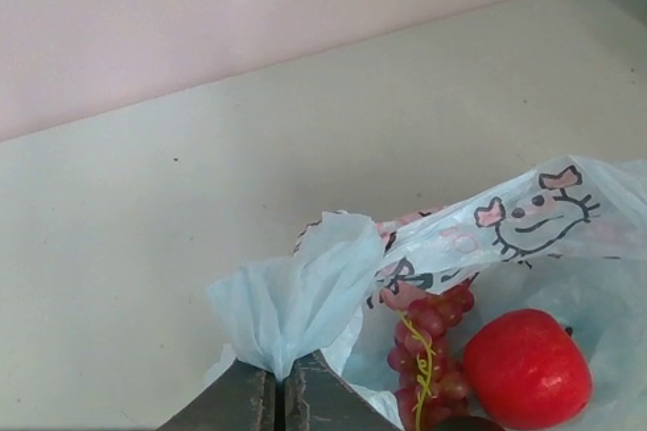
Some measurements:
Input: To move the bag at <638, 246> farther from the middle of the picture, which way would it have to go, right or left?
Output: right
Input: If the image were rotated by four quarter turns, would the bag at <638, 246> sit on the left or right?
Output: right
